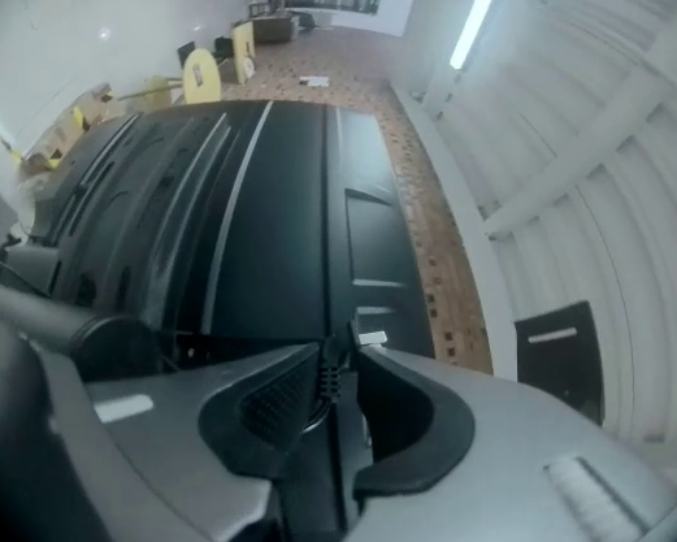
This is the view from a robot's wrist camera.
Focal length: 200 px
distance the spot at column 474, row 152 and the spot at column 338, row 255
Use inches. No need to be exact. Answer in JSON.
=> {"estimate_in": 67}
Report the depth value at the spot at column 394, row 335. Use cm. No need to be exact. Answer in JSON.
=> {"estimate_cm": 19}
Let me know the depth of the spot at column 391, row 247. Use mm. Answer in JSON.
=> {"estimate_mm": 231}
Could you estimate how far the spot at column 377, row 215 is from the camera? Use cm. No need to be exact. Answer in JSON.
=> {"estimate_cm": 25}
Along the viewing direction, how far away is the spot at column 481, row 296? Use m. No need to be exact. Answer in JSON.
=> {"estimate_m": 0.94}
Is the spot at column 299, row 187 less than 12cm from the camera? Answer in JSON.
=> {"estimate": false}
